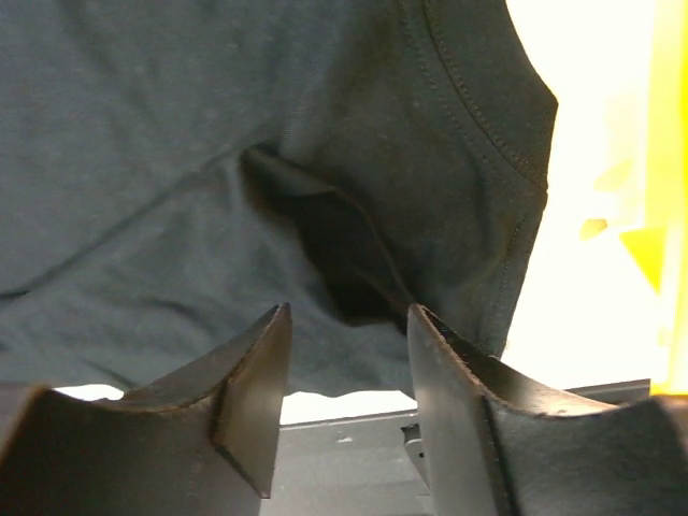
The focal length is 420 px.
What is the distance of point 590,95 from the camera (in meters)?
0.128

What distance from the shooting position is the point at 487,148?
0.466ft

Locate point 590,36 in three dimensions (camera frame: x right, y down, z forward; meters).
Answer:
(0.068, -0.065, 0.119)

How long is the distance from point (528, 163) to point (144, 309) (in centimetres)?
18.8

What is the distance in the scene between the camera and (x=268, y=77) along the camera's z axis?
13.8cm

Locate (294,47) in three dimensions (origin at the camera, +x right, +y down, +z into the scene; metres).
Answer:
(-0.018, -0.068, 0.132)

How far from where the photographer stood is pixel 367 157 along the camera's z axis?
14.9cm

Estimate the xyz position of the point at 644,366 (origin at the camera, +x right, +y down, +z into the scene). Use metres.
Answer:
(0.132, 0.046, 0.189)

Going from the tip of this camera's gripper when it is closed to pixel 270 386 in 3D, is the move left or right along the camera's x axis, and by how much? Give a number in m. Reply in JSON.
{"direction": "left", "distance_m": 0.020}

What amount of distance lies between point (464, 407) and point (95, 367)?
0.242 meters

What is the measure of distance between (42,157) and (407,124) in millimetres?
147

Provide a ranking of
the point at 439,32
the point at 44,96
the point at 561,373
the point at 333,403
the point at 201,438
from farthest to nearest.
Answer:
the point at 333,403 → the point at 561,373 → the point at 44,96 → the point at 439,32 → the point at 201,438

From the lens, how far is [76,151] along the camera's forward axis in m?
0.165

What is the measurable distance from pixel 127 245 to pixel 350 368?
11.7 cm

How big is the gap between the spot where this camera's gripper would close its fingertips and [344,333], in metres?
0.040

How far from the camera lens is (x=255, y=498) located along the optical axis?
0.319 feet

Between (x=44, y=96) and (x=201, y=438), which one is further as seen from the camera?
(x=44, y=96)

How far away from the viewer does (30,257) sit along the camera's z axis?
206 millimetres

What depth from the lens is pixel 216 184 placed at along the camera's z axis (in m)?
0.163

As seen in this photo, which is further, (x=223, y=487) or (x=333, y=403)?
(x=333, y=403)

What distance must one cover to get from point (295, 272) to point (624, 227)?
0.126 m

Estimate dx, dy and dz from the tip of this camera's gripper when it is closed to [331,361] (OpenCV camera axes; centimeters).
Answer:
(-0.9, 2.8, 5.0)

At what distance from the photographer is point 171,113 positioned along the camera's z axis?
0.150 metres

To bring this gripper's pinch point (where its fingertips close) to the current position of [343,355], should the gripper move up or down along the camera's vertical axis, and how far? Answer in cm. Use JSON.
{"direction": "down", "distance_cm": 2.4}

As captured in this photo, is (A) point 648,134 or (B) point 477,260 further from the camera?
(B) point 477,260

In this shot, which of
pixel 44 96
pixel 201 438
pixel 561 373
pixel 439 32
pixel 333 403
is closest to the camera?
pixel 201 438
